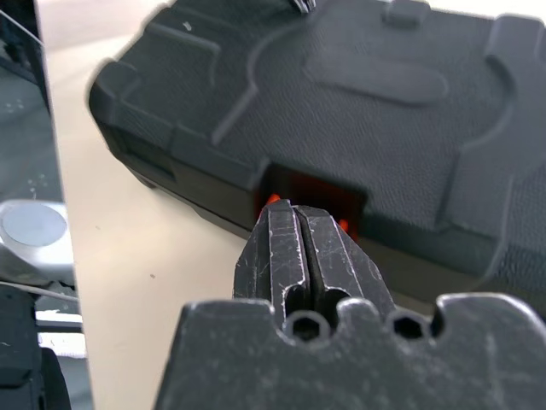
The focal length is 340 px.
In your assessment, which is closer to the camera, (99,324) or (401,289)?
(401,289)

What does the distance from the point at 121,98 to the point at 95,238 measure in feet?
0.267

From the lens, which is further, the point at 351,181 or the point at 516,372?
the point at 351,181

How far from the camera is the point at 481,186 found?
0.108 m

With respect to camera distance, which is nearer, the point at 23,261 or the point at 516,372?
the point at 516,372

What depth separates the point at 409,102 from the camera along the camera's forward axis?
0.133 metres

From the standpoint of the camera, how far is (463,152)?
0.117 m

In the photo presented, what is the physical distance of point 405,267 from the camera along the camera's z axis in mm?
112

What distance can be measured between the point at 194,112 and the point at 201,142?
15mm

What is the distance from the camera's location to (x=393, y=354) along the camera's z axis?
4.0 cm

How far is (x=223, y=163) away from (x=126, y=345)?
9.6cm

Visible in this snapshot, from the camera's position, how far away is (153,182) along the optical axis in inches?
6.52

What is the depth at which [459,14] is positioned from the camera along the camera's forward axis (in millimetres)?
161

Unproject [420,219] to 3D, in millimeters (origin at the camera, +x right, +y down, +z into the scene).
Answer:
(46, 5, 105)

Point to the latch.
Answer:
[345, 224]

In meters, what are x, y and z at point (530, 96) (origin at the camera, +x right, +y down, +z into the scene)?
(0.099, -0.040, 0.129)

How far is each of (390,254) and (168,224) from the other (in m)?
0.121

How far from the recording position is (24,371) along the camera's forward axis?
0.295 meters
